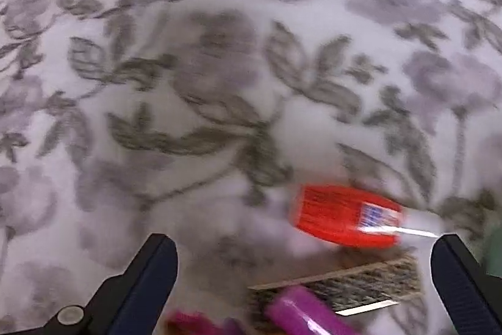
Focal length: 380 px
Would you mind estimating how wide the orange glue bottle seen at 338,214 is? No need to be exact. Best guess: 27 millimeters.
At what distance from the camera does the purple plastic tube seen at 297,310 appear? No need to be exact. It's roughly 144 millimeters from the lens.
